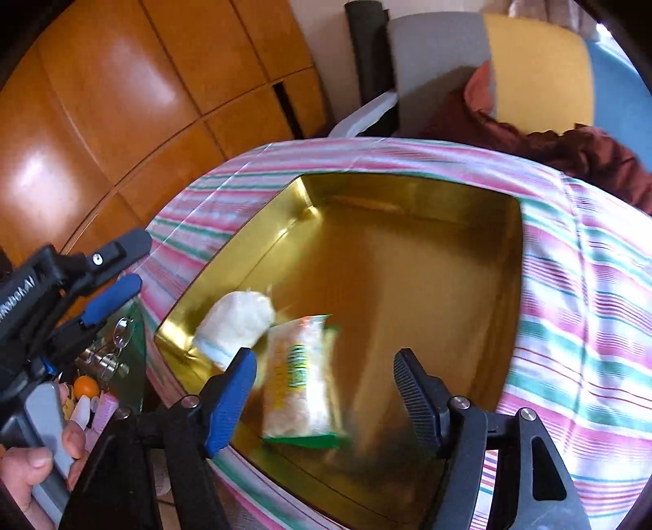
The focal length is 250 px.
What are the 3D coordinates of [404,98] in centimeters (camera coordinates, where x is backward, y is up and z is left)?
(-70.6, 69.7, -29.7)

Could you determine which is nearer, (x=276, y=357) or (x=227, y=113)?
(x=276, y=357)

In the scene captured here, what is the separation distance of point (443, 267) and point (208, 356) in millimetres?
221

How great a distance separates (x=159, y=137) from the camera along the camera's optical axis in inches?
21.52

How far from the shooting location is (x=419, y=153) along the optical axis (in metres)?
0.343

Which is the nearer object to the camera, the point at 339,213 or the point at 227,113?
the point at 339,213

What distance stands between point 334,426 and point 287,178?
41.0cm

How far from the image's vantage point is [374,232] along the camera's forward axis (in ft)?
0.877

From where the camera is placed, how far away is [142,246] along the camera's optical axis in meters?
0.110

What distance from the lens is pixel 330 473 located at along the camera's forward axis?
0.138 m

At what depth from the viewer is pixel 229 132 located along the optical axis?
2.480 ft

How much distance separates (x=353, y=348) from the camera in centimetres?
19.5

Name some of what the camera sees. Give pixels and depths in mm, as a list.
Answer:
- gold tray [408,253]: 235 mm
- rolled white cloth [234,324]: 198 mm
- snack packet [304,383]: 157 mm

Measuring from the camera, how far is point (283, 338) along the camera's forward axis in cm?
18.7

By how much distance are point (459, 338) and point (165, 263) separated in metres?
0.456

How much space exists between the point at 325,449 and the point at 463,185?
25.6 cm

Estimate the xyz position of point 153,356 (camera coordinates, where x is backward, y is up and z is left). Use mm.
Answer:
(-266, -96, 229)

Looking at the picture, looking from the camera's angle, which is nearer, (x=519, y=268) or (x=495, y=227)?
(x=519, y=268)
